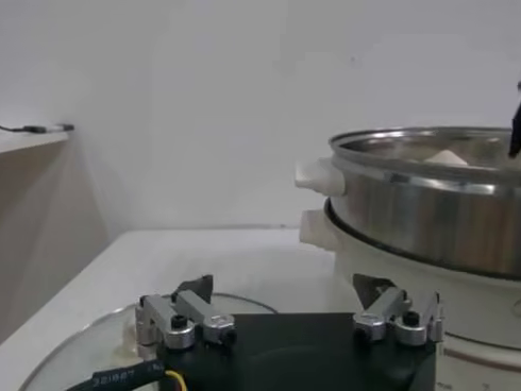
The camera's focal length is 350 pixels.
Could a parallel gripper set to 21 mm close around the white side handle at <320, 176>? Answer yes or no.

No.

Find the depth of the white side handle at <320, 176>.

32.1 cm.

